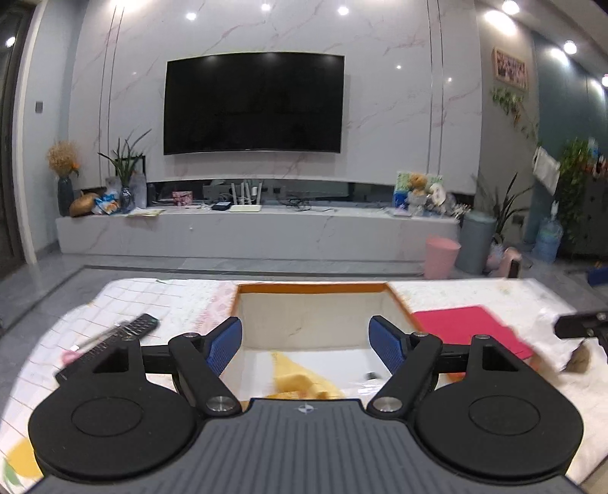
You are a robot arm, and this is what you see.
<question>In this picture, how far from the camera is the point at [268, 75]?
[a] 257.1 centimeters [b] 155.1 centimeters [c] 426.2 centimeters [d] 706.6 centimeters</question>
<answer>b</answer>
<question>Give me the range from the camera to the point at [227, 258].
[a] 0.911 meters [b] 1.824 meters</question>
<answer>b</answer>
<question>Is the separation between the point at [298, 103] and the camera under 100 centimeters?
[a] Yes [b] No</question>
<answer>b</answer>
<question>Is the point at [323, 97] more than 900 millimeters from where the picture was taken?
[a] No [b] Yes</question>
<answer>b</answer>
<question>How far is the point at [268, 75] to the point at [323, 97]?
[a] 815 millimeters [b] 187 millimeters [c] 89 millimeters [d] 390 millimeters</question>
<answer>d</answer>
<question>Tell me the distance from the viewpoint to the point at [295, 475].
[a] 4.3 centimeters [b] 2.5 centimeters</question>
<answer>a</answer>
